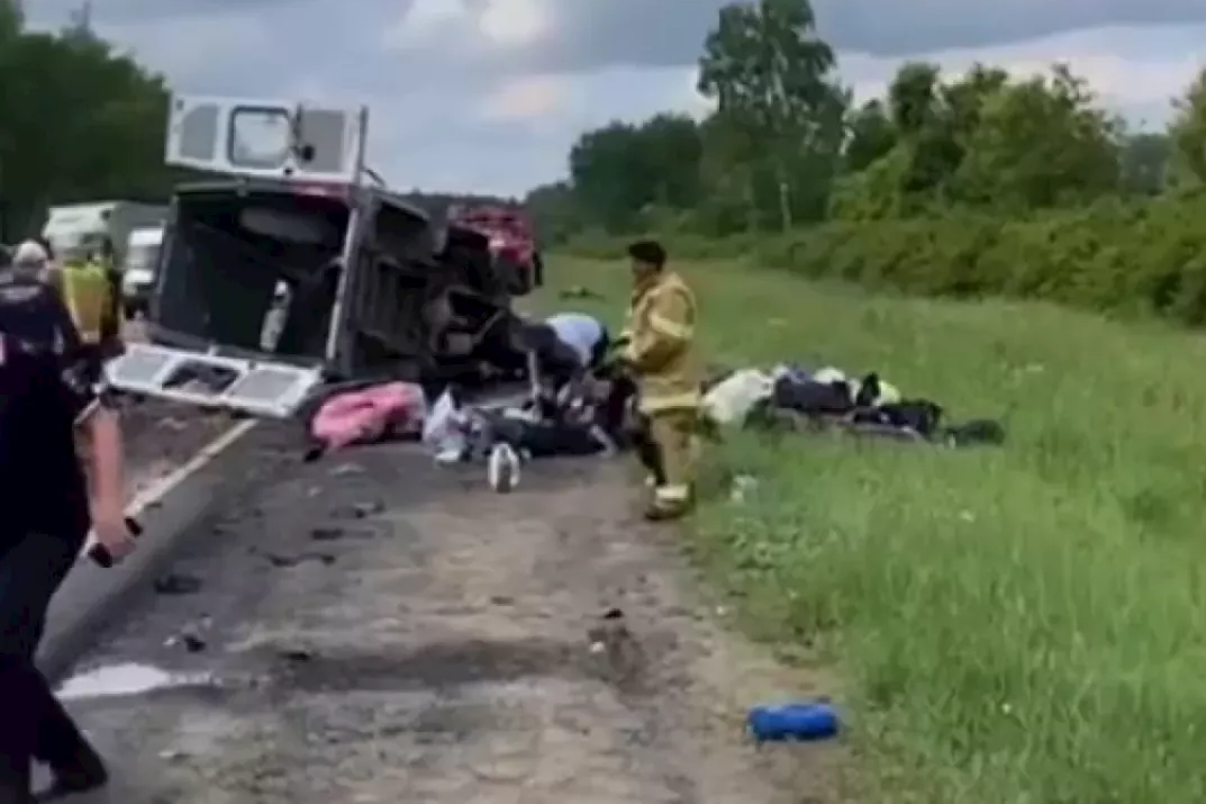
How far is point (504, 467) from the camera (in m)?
18.188
